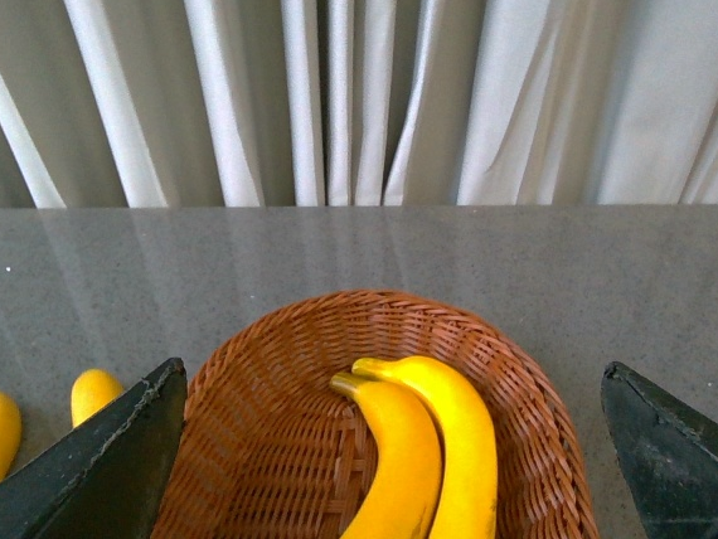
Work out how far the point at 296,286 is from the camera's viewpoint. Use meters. 0.527
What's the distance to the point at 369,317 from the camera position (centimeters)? 39.8
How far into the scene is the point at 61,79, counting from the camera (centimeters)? 62.3
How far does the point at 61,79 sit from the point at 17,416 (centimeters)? 44.9
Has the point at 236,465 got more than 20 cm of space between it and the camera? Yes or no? yes
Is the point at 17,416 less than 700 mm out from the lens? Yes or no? yes
